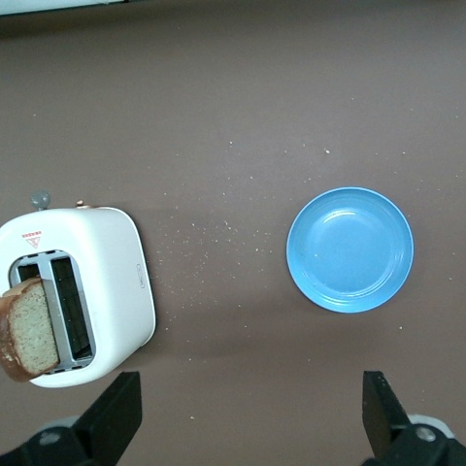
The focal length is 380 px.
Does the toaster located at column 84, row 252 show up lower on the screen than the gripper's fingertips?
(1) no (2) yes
(1)
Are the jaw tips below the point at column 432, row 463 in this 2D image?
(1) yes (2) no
(2)
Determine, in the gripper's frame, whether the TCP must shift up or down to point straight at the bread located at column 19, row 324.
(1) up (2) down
(2)
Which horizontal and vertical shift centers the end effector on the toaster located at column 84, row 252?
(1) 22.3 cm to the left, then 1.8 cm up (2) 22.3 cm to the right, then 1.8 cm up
(1)
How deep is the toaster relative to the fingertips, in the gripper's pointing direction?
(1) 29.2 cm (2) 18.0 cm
(1)
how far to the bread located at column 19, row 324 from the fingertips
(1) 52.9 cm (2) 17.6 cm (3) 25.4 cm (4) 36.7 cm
(4)
